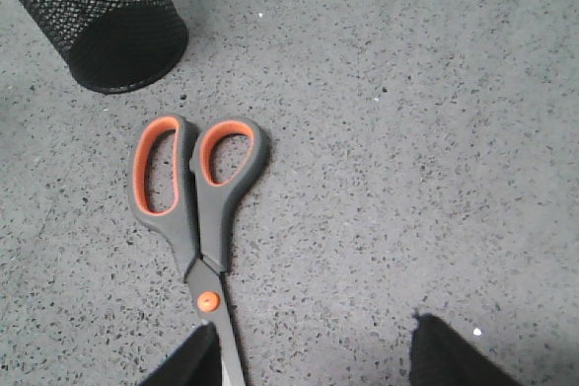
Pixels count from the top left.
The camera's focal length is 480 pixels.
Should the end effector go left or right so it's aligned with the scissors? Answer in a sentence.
To reach the scissors, the hand has to go left.
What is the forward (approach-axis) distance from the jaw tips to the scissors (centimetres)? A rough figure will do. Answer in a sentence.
Only counting the approach direction, the scissors is forward of the fingertip plane by 14 cm.
